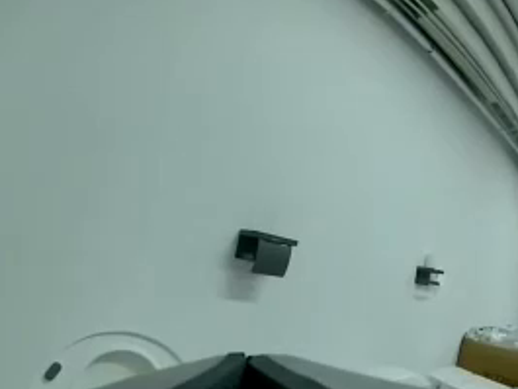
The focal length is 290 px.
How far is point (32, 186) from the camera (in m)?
0.69
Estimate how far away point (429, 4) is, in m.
1.31
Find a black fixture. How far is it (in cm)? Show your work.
Position in the image: (268, 251)
Edges: (237, 247), (288, 259)
Size in pixels = sqrt((288 - 237)^2 + (259 - 247)^2) = 52 px
Real size: about 17.0 cm
Depth = focal length * real size / size in pixels = 290 * 17.0 / 52 = 94.8 cm
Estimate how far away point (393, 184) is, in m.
1.37
